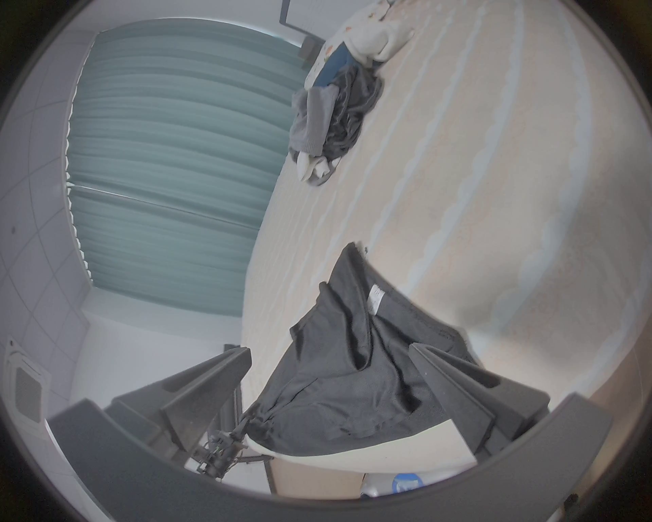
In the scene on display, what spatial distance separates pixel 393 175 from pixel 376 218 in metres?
0.058

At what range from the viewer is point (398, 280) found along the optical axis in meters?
0.166

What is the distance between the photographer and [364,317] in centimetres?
18.0

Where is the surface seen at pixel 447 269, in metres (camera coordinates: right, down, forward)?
(0.097, 0.006, 0.124)

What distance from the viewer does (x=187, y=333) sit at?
6.459ft

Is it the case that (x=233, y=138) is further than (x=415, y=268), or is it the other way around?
(x=233, y=138)

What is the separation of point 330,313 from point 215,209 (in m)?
1.768

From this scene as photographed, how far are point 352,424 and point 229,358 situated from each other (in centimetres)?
17.3

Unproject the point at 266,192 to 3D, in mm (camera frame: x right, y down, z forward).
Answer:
(-559, -654, 1565)

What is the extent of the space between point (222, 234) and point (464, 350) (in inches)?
79.56

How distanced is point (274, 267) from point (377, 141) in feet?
1.681

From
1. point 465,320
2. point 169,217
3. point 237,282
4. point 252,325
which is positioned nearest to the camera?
point 465,320

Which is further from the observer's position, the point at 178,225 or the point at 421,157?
the point at 178,225

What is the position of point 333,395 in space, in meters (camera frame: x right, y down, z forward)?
(0.010, 0.170, 0.191)

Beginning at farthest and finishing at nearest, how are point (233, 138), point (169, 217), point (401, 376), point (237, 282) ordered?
point (237, 282) > point (169, 217) > point (233, 138) > point (401, 376)

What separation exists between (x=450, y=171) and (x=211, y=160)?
174.2 cm

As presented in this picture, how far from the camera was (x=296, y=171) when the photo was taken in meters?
0.688

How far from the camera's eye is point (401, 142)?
189 mm

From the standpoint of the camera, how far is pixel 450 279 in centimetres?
12.0

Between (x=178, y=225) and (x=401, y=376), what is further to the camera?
(x=178, y=225)

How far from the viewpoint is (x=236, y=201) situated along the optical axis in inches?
60.25

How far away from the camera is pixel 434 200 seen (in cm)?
14.4

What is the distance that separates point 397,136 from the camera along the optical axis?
19.7 centimetres
